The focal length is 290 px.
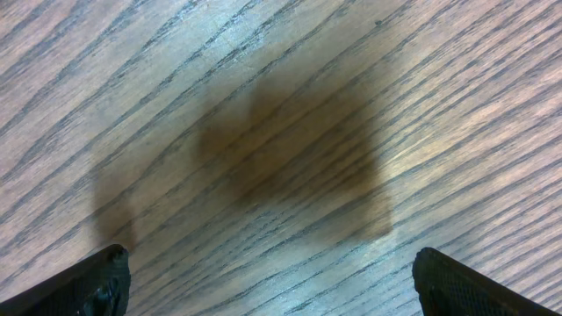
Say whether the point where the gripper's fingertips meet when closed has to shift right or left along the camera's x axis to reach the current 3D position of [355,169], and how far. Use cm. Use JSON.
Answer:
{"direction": "right", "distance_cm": 2.8}

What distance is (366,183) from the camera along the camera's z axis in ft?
0.344

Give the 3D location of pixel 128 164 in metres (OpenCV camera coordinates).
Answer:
(-0.052, 0.003, 0.099)

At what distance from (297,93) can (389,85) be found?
0.032m

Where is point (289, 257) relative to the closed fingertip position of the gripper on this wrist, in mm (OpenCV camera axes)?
(4, 4, 15)

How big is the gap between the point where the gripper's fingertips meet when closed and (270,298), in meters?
0.029

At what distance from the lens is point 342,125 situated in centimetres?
10.0

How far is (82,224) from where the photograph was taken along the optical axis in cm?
10.3

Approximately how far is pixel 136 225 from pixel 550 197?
0.158 meters

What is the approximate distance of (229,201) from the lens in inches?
4.08

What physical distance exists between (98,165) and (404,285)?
12.5 cm

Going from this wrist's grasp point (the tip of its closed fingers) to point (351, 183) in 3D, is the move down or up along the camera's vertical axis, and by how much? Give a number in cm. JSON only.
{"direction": "up", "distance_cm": 2.5}

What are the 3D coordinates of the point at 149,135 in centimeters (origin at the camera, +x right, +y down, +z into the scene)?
(-4.4, -0.7, 9.7)

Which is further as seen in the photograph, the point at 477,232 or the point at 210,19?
the point at 477,232

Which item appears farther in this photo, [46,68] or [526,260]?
[526,260]

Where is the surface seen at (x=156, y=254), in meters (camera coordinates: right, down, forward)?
(-0.046, 0.037, 0.107)

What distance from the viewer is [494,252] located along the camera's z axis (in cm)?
11.4

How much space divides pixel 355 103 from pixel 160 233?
0.085 meters

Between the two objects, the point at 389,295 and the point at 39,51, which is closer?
the point at 39,51

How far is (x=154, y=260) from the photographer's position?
0.352ft

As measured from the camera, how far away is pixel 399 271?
0.373ft

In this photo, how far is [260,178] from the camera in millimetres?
102

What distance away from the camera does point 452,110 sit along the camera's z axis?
10.0 cm
